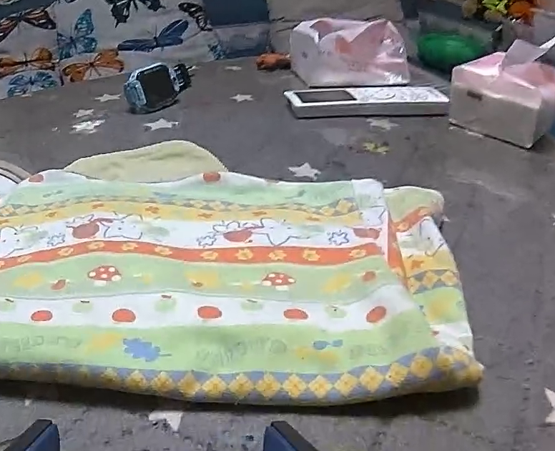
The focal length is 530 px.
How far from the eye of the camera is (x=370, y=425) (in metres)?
0.189

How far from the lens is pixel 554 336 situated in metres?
0.233

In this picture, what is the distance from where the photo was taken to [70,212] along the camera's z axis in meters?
0.273

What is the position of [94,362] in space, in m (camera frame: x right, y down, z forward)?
(-0.069, 0.051, 0.188)

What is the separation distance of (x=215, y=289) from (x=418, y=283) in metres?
0.094

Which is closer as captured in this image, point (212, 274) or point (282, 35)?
point (212, 274)

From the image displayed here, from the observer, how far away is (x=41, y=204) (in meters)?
0.287

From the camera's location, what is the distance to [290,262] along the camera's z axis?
25.0 centimetres

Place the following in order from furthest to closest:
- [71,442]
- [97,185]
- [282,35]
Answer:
[282,35] → [97,185] → [71,442]

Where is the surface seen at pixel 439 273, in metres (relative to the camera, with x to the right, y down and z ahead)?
(0.078, 0.021, 0.248)

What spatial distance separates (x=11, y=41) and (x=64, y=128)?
153.1cm

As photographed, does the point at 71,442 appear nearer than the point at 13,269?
Yes

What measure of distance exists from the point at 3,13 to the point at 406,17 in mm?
1631

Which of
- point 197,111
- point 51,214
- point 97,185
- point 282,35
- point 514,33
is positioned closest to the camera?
point 51,214

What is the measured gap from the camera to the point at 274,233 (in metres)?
0.265

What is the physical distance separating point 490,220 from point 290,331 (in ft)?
0.603

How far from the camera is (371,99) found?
48.2cm

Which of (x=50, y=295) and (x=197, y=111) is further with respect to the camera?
(x=197, y=111)

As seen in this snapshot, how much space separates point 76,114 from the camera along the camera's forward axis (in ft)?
1.652

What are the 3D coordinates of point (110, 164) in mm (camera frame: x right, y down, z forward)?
(-114, -44, 355)

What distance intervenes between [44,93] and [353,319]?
0.523 meters

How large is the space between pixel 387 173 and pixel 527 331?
17.0 centimetres

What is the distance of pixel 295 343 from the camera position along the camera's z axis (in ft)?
0.665
